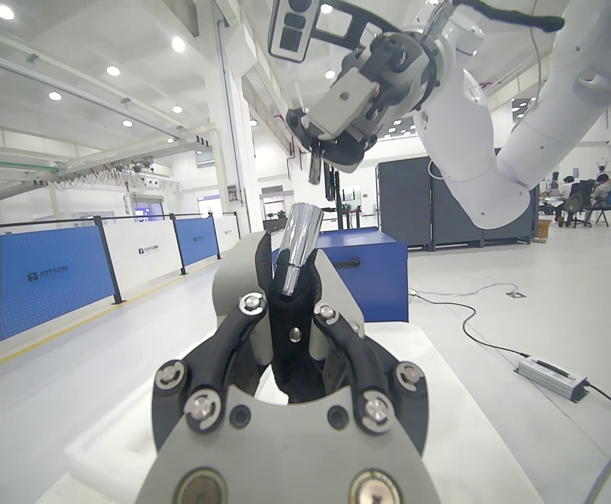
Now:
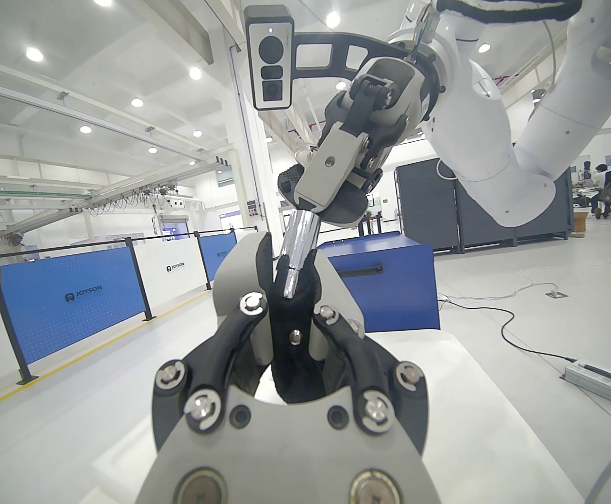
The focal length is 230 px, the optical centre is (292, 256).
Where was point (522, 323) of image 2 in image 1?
[483, 319]
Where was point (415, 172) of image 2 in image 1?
[395, 169]
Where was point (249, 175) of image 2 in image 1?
[230, 159]
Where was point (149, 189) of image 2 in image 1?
[122, 165]
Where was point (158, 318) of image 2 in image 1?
[128, 302]
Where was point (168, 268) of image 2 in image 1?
[140, 250]
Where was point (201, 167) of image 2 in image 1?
[180, 146]
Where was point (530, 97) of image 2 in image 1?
[509, 105]
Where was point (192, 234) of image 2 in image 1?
[167, 216]
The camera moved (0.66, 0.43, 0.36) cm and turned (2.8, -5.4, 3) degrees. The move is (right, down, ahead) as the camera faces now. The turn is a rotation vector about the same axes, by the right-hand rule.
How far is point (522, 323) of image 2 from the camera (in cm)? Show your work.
Same point in image 1: (483, 319)
Lens distortion: too large to triangulate
Depth ≈ 149.8 cm
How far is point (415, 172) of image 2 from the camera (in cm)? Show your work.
Same point in image 1: (395, 169)
Lens distortion: small
Corrected for the turn = (395, 169) rotated by (-2.8, 5.4, -3) degrees = (415, 172)
Disparity in x = 415 - 415 = 0 px, too small to triangulate
Depth ≈ 374.7 cm
